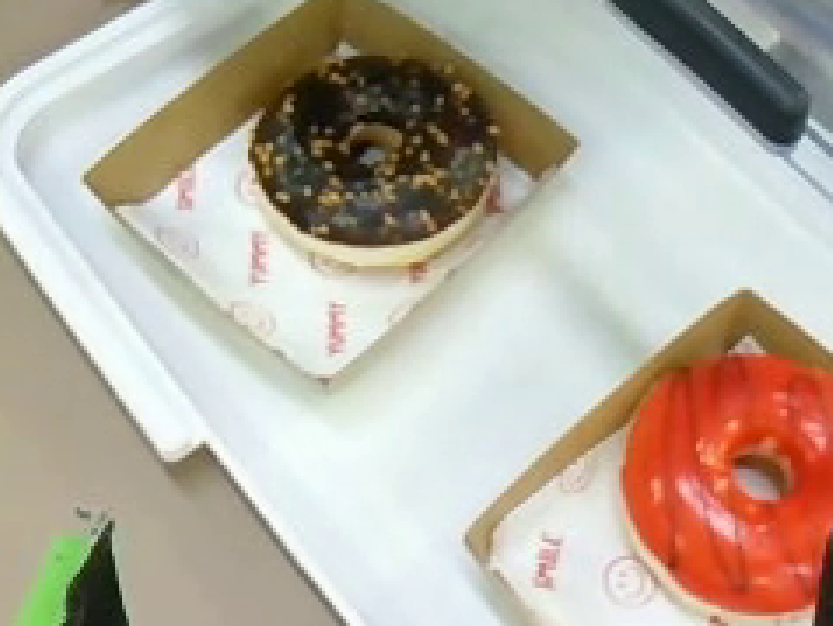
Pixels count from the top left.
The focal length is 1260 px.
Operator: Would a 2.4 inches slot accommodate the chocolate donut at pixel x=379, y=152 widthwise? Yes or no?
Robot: no
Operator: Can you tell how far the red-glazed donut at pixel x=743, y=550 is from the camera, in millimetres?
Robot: 386 millimetres
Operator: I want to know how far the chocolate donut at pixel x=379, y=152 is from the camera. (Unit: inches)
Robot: 18.8 inches
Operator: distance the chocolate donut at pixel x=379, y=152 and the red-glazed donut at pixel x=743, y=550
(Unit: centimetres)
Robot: 20.0 centimetres
